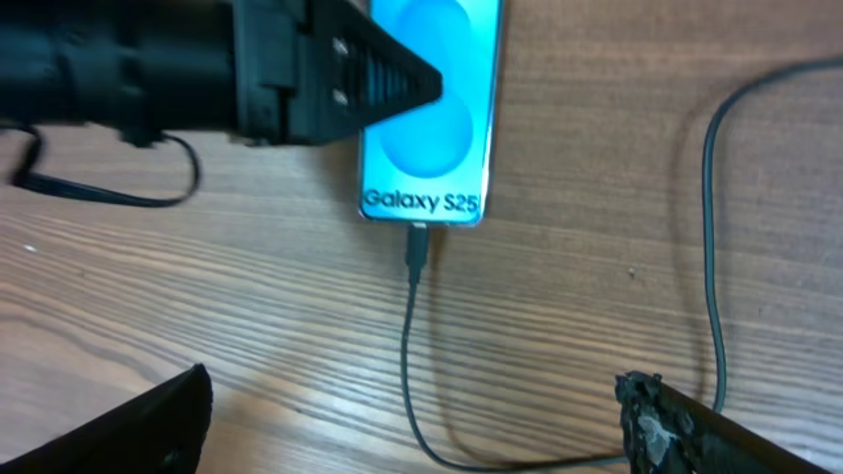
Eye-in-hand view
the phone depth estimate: 24.9 centimetres
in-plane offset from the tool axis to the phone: Right 0.4 centimetres; up 1.3 centimetres
